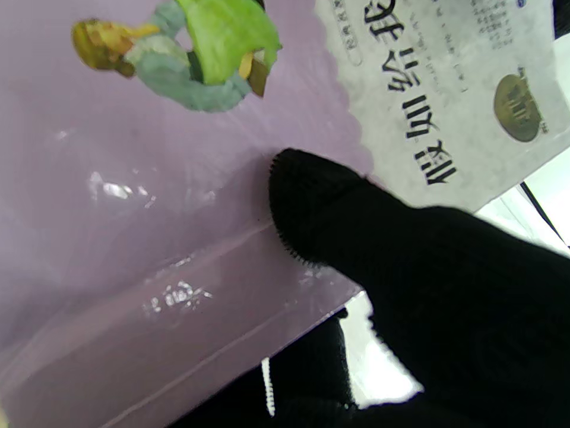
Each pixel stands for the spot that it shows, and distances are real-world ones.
How far from the spot at [559, 213] is the spot at [538, 194]?
79 mm
how far apart the spot at [563, 61] and the spot at [569, 49]
31 mm
What depth does the camera see the spot at [538, 194] at?
1110 mm
What is the distance between the camera and the spot at [563, 61]?
986 mm
Looking at this photo, what's the depth of the spot at [525, 229]?
1033 mm
